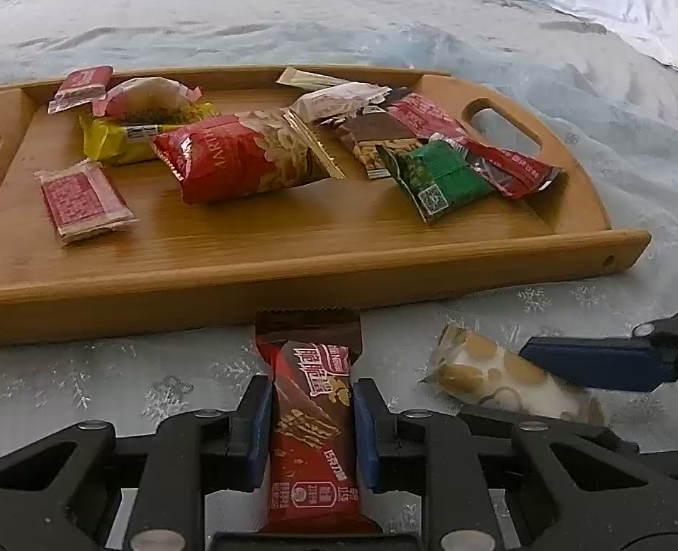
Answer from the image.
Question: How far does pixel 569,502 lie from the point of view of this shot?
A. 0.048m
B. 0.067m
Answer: B. 0.067m

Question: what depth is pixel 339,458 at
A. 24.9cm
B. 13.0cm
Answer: B. 13.0cm

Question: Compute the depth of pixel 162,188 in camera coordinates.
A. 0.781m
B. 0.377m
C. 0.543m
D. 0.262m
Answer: D. 0.262m

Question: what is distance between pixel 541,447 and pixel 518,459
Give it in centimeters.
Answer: 0.5cm

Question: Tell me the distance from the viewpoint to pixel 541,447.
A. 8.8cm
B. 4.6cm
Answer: A. 8.8cm

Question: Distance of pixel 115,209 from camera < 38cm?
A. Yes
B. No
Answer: A. Yes

